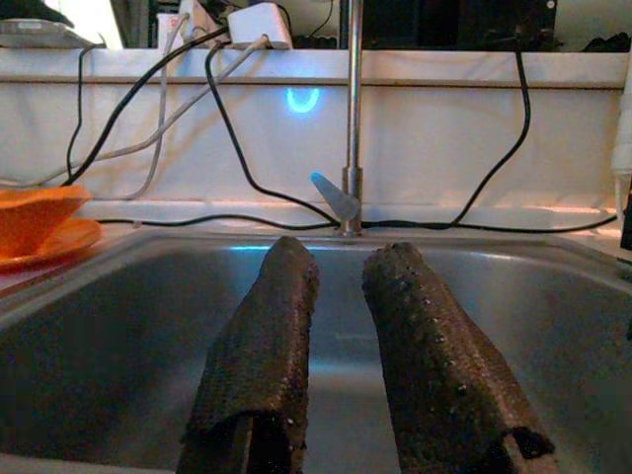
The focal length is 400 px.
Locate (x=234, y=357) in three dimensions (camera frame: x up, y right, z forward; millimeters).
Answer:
(-20, -13, 61)

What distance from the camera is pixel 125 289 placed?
0.375m

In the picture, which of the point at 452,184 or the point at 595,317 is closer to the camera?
the point at 595,317

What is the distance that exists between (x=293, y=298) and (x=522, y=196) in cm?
55.4

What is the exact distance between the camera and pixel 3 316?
24.9 centimetres

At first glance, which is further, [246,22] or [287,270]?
[246,22]

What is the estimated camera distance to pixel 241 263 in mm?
462

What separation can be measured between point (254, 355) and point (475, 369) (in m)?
0.034

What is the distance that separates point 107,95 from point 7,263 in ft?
0.964

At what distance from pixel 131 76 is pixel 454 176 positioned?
0.443m

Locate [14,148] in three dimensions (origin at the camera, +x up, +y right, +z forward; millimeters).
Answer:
(113, -414, 543)

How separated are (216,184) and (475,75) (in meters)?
0.364

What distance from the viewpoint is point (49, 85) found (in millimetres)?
528

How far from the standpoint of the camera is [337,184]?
53.9cm

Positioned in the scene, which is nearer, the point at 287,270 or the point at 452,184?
the point at 287,270

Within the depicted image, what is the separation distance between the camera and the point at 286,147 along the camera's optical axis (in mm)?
533

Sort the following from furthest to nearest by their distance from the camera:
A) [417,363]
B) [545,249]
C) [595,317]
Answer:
[545,249] → [595,317] → [417,363]

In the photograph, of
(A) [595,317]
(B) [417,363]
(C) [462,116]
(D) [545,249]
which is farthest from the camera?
(C) [462,116]

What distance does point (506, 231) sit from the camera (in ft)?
1.738

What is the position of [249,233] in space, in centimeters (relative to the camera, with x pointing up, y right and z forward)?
(-0.3, -8.4, 50.7)

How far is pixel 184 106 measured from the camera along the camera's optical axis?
0.464m

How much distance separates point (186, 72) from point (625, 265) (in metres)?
0.533

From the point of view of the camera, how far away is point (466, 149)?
1.742 ft
